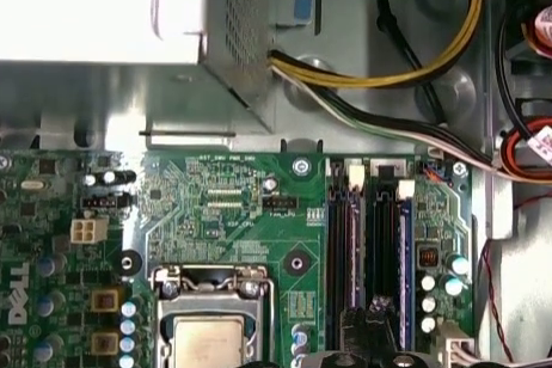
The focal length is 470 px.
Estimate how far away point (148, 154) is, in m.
0.21
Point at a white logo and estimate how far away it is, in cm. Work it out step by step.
Pixel: (19, 274)
Edges: (17, 324), (19, 267)
Apparent span = sqrt((19 - 17)**2 + (324 - 267)**2) = 57 px
Real span ~ 2.5 cm
Distance from the camera = focal length * real span / apparent span = 470 * 2.5 / 57 = 20.6 cm
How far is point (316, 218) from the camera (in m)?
0.22
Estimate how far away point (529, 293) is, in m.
0.23
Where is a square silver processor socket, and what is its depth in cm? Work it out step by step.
Pixel: (208, 343)
Edges: (172, 354), (244, 354)
Apparent span = 244 - 172 = 72 px
Real span ~ 3.1 cm
Distance from the camera = focal length * real span / apparent span = 470 * 3.1 / 72 = 20.2 cm
